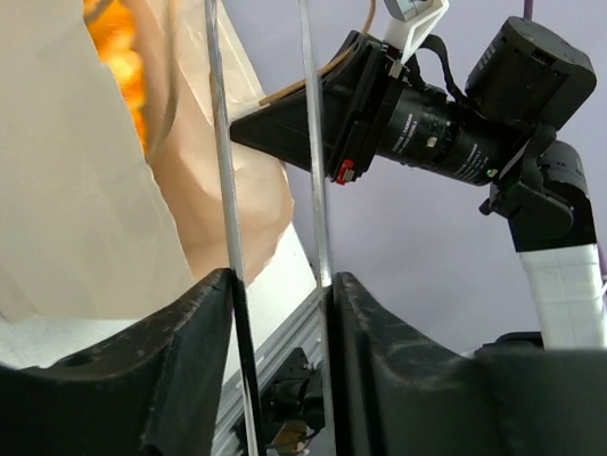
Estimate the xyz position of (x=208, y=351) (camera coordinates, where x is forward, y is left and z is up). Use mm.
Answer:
(114, 24, -32)

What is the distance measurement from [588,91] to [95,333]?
513 millimetres

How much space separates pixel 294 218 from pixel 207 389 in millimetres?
774

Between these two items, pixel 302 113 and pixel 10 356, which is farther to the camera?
pixel 10 356

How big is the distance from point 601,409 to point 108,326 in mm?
551

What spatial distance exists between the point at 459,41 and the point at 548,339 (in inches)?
18.53

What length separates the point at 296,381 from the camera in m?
0.690

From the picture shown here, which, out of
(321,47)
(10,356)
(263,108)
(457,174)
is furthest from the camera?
(321,47)

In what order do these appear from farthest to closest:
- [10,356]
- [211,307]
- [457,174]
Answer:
1. [10,356]
2. [457,174]
3. [211,307]

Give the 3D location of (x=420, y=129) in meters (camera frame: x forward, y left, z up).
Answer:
(0.321, -0.084, 0.071)

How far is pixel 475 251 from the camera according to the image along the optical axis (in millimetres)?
788

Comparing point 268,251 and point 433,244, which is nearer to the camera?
point 268,251

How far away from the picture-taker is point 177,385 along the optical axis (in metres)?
0.086

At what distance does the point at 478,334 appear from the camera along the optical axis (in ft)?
2.763

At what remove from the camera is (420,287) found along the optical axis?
2.828 feet

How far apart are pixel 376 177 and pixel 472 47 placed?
26.2 centimetres

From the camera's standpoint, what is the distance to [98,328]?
50.3cm

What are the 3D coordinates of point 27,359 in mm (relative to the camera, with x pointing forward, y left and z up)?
(434, 272, -130)

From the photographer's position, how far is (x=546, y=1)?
0.613 metres

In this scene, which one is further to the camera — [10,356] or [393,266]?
[393,266]

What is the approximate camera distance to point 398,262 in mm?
865

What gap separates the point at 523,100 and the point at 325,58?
1.749 feet

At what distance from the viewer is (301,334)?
80.6cm
